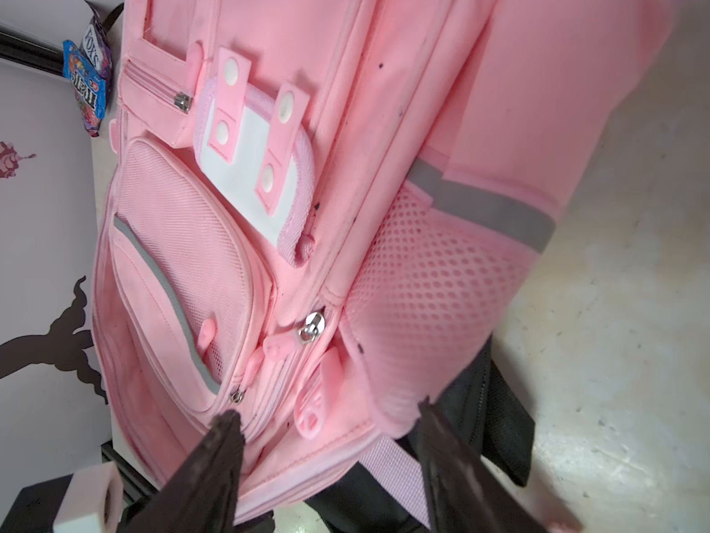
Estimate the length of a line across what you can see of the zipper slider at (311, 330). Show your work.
Actual size ≈ 1.7 cm
Edges: (305, 343), (320, 311)
Size in the image = √((320 - 305)² + (343 - 311)²) = 35 px
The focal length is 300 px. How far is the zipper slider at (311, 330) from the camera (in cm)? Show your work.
Depth = focal length × actual size / size in the image = 300 × 1.7 / 35 = 14.6 cm
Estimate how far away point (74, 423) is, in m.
0.595
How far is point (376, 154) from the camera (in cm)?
11.8
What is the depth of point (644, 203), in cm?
13.6
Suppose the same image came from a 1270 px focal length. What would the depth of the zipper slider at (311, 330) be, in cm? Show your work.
Depth = focal length × actual size / size in the image = 1270 × 1.7 / 35 = 61.7 cm
